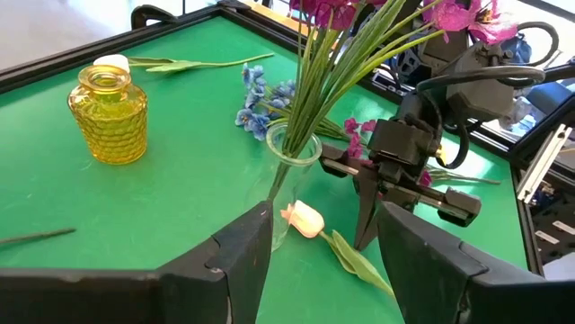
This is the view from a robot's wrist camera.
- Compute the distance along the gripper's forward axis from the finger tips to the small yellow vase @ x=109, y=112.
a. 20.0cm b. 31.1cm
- a.
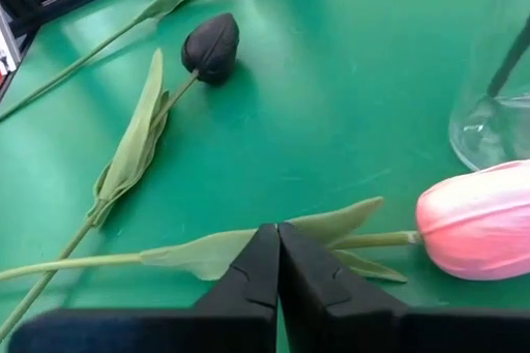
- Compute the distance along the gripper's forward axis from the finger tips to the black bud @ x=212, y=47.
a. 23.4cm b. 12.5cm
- b.
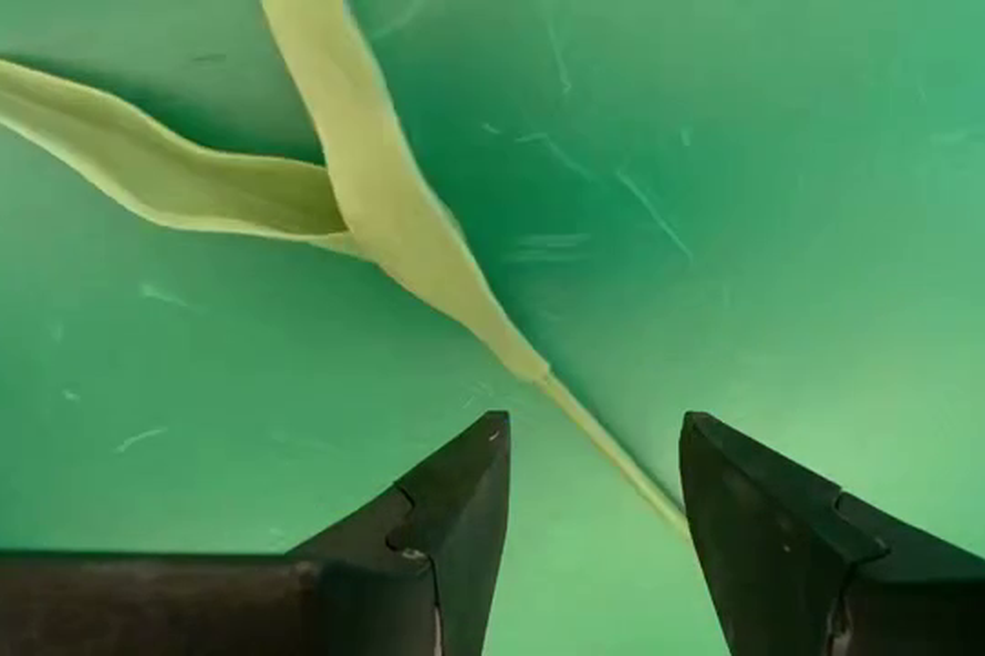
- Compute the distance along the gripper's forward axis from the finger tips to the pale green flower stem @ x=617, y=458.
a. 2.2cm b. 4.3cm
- b.
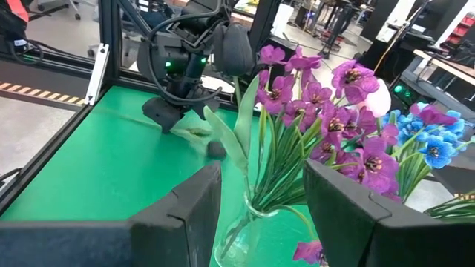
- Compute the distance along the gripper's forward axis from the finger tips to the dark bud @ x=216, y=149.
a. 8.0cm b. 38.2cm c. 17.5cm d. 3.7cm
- b.
